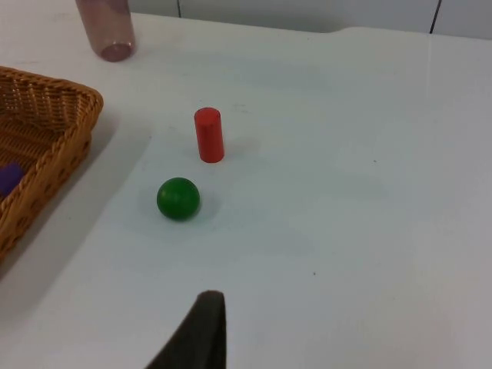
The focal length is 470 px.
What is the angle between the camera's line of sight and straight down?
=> About 42°
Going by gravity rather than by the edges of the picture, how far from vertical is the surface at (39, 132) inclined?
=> About 87°
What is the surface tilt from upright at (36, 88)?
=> About 16°
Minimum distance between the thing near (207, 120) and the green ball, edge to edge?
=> About 59 millimeters
